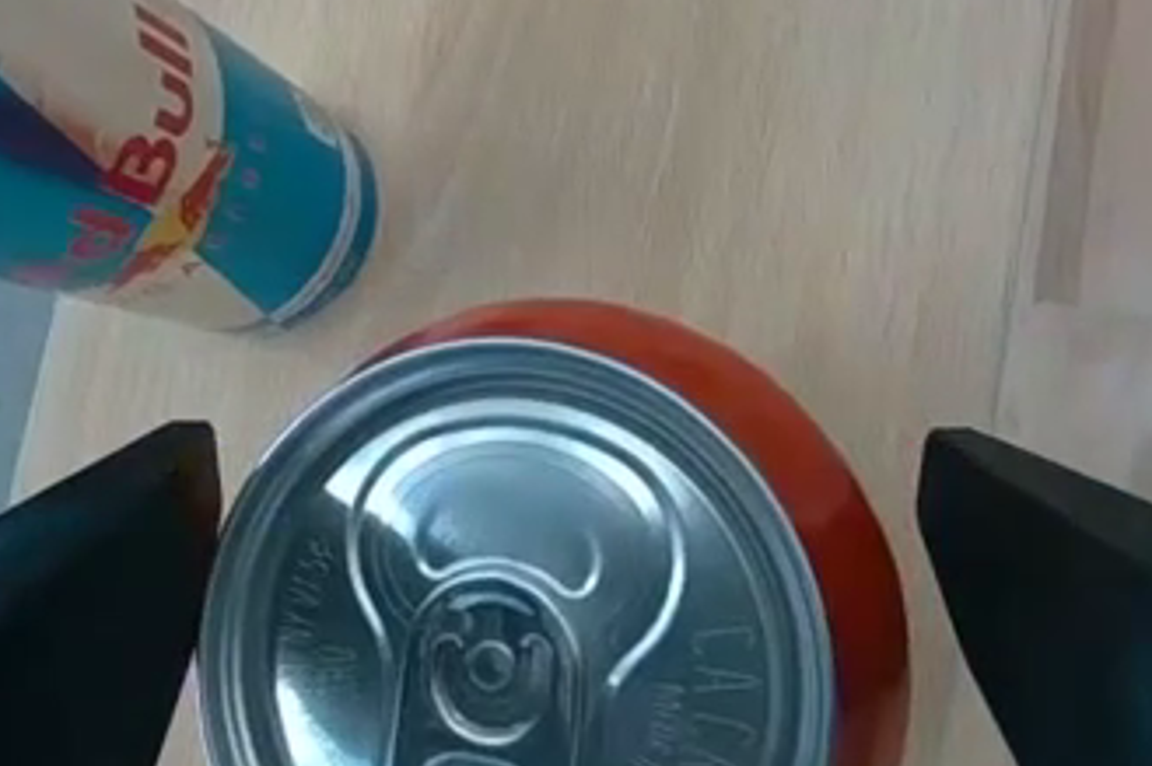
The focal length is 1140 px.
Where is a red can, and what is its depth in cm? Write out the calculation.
Position in the image: (547, 617)
Opposite edges: (211, 596), (901, 596)
Apparent span = 901 - 211 = 690 px
Physical span: about 5.7 cm
Distance = focal length * physical span / apparent span = 1140 * 5.7 / 690 = 9.4 cm
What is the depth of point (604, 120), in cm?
22.1
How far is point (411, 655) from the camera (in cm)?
9.1
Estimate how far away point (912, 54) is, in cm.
20.5
